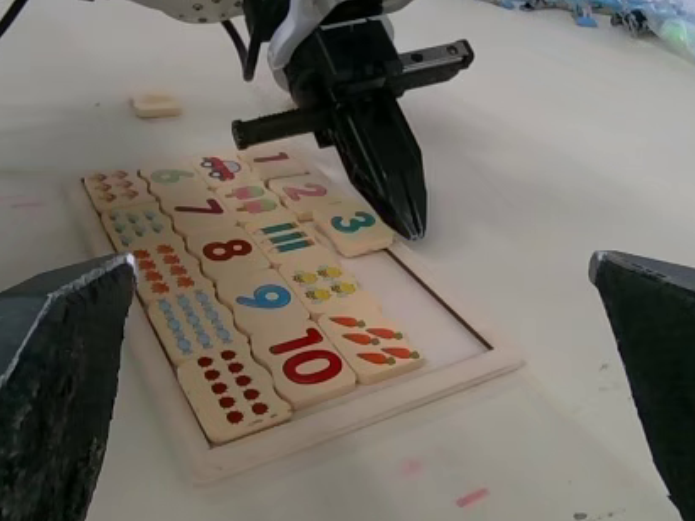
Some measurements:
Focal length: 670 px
1. Is the spot at pixel (x=667, y=450) set back farther from the camera than the spot at pixel (x=448, y=212)? True or false?
false
2. In this picture, how far from the camera is the spot at pixel (x=305, y=496), in m? Round it. Just the number.
0.19
3. Q: distance between the spot at pixel (x=448, y=212) and the spot at pixel (x=460, y=376), in m? Round it. Just the number.
0.12
4. Would the spot at pixel (x=460, y=376) be farther from the viewpoint than the spot at pixel (x=323, y=499)? True or false?
true
5. Estimate depth: the spot at pixel (x=499, y=345). Give it in m. Round it. Just the number.
0.26
6. I'd like the distance from the camera to the spot at pixel (x=327, y=244). Give it in m. Round it. Just the number.
0.30
